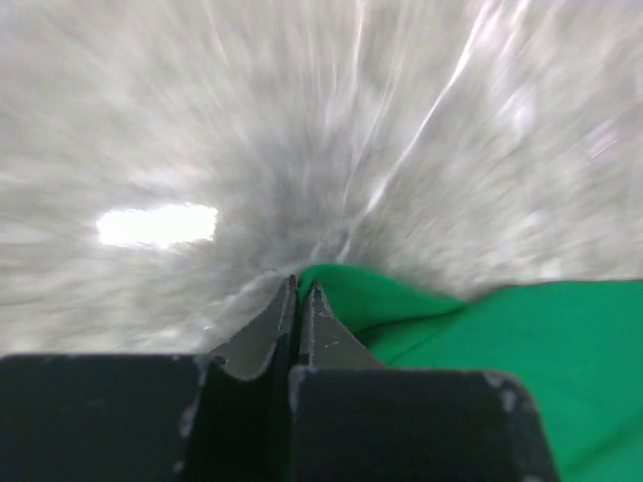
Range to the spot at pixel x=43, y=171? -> It's 0.19m away.
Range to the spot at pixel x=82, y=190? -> It's 0.19m away.
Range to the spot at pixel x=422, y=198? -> It's 0.23m away.
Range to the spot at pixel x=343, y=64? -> It's 0.21m away.
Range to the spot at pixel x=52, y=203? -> It's 0.19m away.
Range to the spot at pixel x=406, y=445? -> It's 0.03m away.
